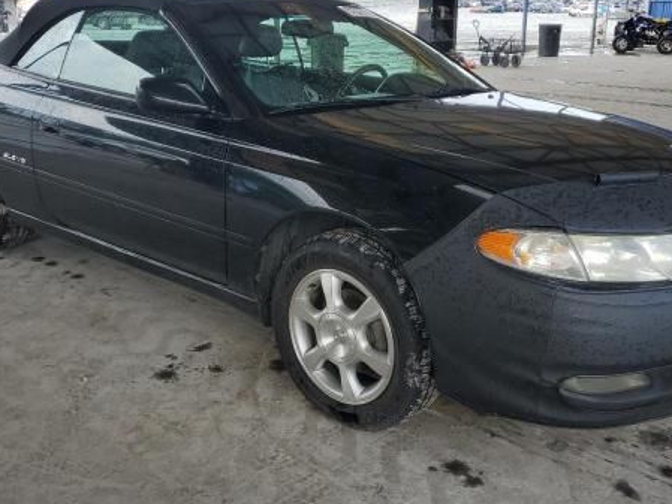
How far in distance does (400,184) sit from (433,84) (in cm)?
121

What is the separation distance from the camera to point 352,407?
8.24ft

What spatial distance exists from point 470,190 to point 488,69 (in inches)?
569

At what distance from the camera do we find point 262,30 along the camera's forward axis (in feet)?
9.92

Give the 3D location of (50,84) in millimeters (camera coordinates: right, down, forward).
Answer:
(-1307, -768, 3454)

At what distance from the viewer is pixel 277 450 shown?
8.02 feet

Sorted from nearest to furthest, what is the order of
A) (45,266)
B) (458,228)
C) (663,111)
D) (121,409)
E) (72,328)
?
(458,228), (121,409), (72,328), (45,266), (663,111)

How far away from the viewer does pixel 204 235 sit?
2.81 meters

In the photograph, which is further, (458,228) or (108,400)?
(108,400)

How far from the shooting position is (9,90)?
3670mm

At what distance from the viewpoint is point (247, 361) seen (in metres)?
3.03

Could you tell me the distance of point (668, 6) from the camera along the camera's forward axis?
80.5ft

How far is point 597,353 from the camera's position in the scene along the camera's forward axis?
77.7 inches

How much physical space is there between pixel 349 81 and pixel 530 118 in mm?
759

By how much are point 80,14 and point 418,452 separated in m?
2.47

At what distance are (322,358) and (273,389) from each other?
1.14ft

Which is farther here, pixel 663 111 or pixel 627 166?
pixel 663 111

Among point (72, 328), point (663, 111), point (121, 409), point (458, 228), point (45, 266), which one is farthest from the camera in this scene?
point (663, 111)

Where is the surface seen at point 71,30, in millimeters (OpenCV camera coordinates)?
(-1229, -1029, 3490)

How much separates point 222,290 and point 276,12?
1.21 metres

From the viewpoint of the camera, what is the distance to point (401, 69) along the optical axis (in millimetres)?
3311

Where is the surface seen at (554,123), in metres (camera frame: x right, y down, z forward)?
(0.81, -0.48, 2.77)
